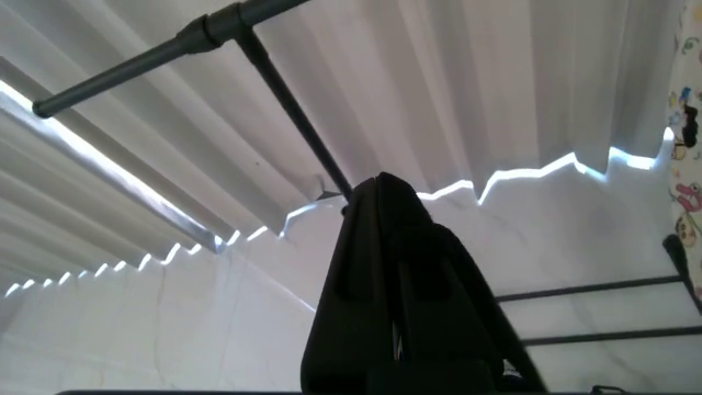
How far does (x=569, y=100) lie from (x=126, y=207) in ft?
5.834

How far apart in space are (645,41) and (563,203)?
1.714 ft

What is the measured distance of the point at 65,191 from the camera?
4.712ft

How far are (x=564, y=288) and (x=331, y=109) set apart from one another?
91.6 cm

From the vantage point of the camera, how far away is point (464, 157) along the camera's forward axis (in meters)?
1.360

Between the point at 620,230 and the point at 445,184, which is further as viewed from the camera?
the point at 445,184

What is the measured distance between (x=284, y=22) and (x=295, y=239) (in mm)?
925

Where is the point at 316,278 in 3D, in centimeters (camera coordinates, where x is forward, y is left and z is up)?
(143.2, 13.1, -32.4)

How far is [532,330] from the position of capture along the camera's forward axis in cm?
104.5

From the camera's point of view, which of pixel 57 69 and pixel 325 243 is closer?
pixel 57 69

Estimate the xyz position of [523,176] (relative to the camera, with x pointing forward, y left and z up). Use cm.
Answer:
(133.8, -65.7, 8.0)

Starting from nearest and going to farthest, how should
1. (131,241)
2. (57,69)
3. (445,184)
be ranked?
(57,69), (445,184), (131,241)

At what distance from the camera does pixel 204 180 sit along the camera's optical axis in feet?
4.673

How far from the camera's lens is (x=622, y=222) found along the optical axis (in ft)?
3.661

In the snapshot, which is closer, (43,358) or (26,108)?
(26,108)

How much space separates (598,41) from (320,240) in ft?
3.823

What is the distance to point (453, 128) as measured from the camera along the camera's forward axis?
4.121ft

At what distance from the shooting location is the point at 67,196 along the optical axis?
57.53 inches

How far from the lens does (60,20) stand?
0.922 meters

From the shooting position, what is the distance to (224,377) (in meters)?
1.333

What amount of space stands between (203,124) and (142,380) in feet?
3.593

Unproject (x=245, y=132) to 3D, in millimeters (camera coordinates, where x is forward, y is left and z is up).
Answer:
(1312, 382, 240)

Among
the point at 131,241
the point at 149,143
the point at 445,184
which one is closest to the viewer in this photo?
the point at 149,143
